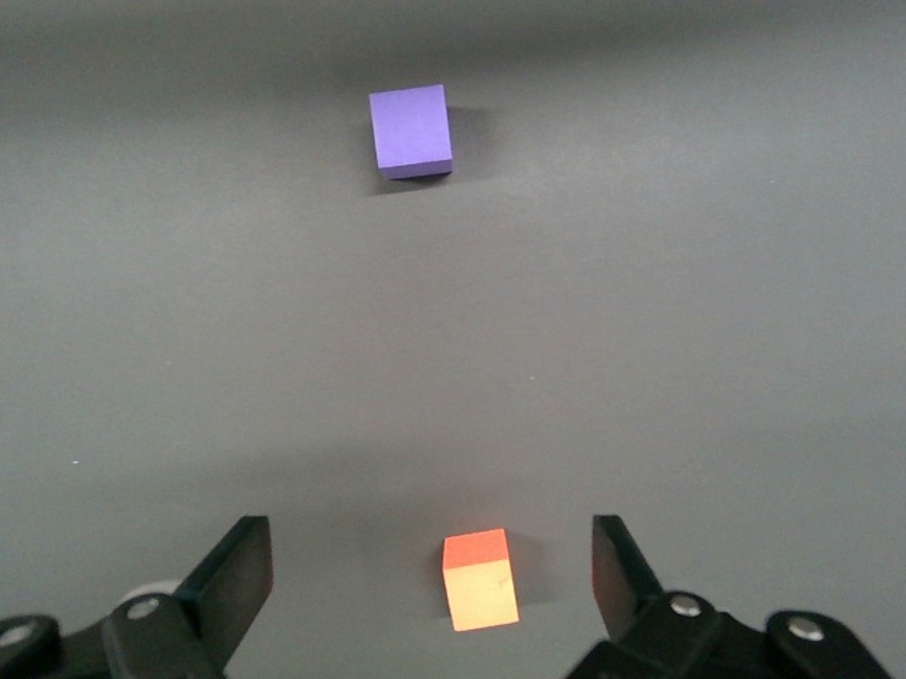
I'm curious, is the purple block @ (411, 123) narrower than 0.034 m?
no

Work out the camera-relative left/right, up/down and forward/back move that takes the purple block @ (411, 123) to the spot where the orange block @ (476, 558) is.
0.056 m to the right, then 0.381 m down, then 0.062 m forward

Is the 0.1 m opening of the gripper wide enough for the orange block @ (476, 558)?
yes

